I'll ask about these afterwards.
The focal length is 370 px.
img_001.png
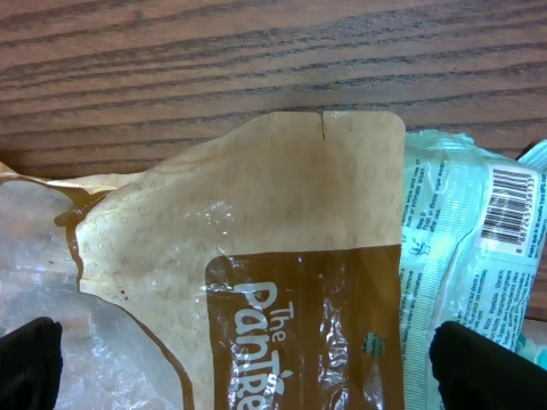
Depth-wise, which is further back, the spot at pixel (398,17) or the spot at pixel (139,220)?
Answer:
the spot at pixel (398,17)
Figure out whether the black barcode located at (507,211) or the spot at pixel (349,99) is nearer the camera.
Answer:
the black barcode located at (507,211)
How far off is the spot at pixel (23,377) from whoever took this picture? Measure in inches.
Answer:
3.0 in
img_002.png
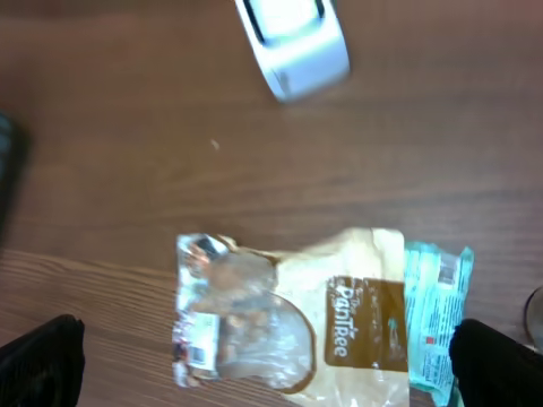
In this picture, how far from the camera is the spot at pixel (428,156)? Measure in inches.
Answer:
14.1 in
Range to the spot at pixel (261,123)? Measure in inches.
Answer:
16.9 in
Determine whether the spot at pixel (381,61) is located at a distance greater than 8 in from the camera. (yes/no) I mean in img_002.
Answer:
yes
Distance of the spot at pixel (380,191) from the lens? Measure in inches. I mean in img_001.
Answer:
4.8 in
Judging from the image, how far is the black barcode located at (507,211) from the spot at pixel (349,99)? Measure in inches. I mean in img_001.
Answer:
2.7 in
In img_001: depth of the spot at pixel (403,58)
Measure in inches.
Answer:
5.6 in
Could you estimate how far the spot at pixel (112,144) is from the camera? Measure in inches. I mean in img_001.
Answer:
6.3 in
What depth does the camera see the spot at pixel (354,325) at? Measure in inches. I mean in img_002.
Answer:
11.6 in
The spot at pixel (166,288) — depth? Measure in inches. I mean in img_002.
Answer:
16.1 in
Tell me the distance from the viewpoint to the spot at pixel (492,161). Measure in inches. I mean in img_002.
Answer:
13.2 in
